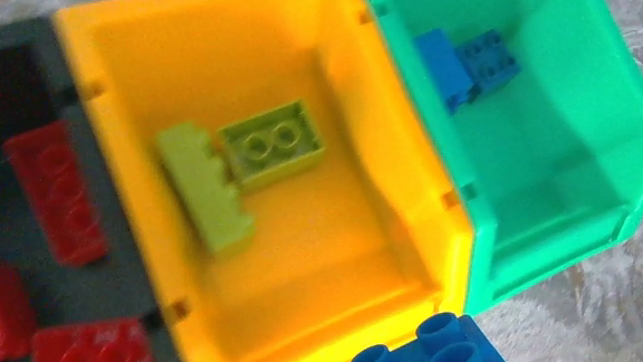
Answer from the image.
**Which way do you tap the lime-green brick at pixel column 209, row 194, right or left in this view, to open the gap between it and the red lego at pixel column 42, row 158?**
right

**After swapping the lime-green brick at pixel column 209, row 194 with the blue brick at pixel column 454, row 85, is the lime-green brick at pixel column 209, row 194 on the right or left side of the blue brick at pixel column 454, row 85, as seen by the camera?**
right

**If the arms must not cross, with one working from the image's left and the other from its right, which object goes to the right arm, the red lego at pixel column 42, row 158 or the blue brick at pixel column 454, row 85?**
the blue brick

